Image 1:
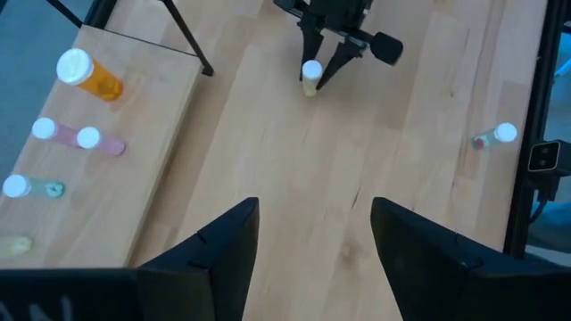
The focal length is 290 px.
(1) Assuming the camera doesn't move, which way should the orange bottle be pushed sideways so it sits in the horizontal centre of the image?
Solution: right
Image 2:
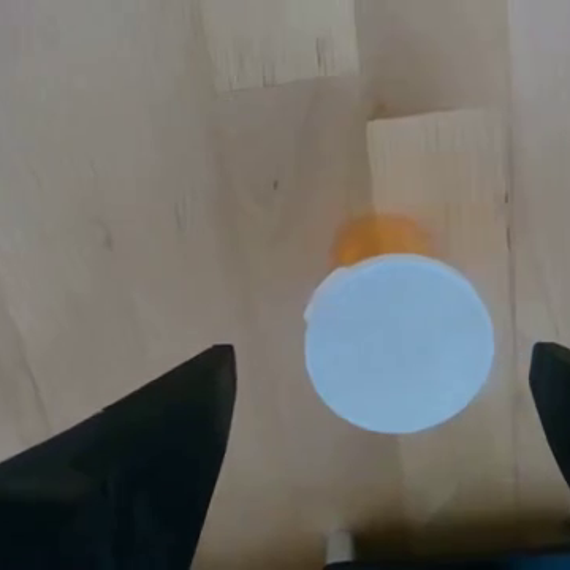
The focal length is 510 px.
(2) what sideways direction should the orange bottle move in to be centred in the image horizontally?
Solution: left
